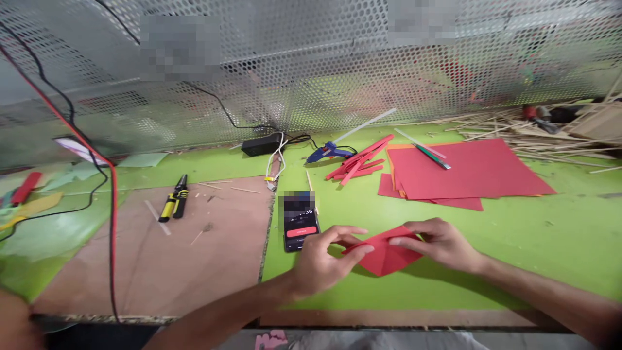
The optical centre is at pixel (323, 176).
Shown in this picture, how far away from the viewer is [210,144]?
628mm

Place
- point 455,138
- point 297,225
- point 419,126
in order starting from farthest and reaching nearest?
1. point 419,126
2. point 455,138
3. point 297,225

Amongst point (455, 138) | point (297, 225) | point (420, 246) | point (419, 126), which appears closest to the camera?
point (420, 246)

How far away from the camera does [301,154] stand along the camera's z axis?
1.639ft

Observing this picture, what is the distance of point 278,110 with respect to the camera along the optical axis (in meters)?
2.29

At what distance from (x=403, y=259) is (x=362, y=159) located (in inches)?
12.09

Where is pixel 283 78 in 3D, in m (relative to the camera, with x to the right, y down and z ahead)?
(-0.469, -1.520, 1.794)

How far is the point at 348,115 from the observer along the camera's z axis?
2.22 m

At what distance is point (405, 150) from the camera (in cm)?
45.6

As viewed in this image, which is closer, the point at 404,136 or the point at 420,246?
the point at 420,246

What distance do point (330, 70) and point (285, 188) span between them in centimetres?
201.1

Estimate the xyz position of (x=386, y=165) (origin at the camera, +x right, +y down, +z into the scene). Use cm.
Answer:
(17.5, -4.0, 42.8)

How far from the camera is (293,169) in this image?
46.0cm

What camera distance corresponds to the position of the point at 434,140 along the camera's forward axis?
0.47 m

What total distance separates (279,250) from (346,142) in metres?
0.44

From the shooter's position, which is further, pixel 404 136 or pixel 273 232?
pixel 404 136

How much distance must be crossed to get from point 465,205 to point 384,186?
175 mm

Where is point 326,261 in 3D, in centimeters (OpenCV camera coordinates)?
(0.3, 15.2, 20.6)

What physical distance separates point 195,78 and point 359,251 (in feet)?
9.27

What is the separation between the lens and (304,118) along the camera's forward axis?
233.6cm

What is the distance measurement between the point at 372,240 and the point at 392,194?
0.607ft

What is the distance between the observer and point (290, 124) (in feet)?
8.27

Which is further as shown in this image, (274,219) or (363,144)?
(363,144)
